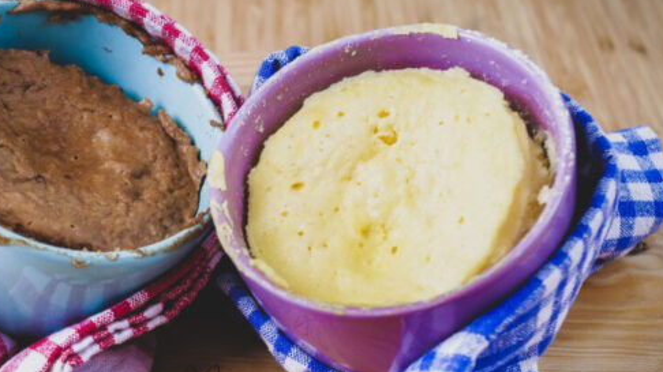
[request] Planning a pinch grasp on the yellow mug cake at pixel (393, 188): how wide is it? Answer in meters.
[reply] Roughly 0.088 meters.
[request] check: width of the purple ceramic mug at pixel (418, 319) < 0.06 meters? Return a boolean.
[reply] False
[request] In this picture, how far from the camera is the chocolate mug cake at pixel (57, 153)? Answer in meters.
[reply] Roughly 0.453 meters.
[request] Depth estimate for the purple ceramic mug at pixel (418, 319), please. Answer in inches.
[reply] Roughly 15.7 inches.
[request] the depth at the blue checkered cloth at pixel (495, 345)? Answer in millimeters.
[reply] Roughly 407 millimeters.
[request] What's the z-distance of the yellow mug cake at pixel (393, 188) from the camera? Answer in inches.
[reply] Roughly 16.6 inches.
